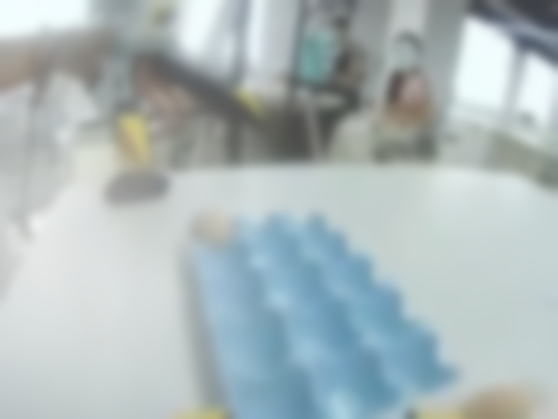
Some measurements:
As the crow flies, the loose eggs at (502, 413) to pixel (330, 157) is 86.7 in.
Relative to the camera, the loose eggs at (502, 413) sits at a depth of 4.8 in.
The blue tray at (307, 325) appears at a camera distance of 8.5 in.
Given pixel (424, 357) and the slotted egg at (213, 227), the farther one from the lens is the slotted egg at (213, 227).
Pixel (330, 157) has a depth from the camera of 89.1 in.
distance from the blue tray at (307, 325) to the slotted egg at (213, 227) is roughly 5.1 in
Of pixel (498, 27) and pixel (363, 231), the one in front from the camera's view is pixel (363, 231).
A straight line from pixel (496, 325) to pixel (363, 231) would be 7.8 in long.
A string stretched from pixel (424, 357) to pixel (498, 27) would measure 258.8 in.
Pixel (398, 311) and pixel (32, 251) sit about 15.4 in from each other.
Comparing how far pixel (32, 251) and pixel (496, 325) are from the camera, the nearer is pixel (496, 325).
